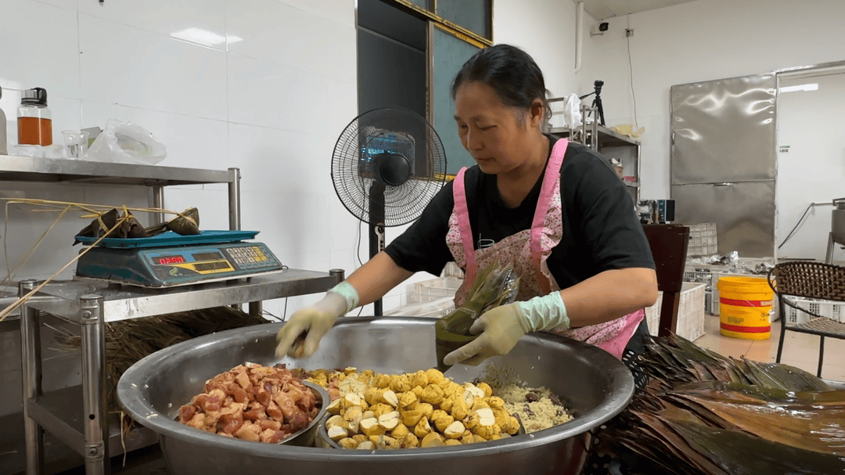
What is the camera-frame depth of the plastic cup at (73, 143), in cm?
168.2
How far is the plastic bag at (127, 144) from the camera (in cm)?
163.9
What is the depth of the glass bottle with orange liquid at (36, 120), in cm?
153.6
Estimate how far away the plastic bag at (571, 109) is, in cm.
478.9
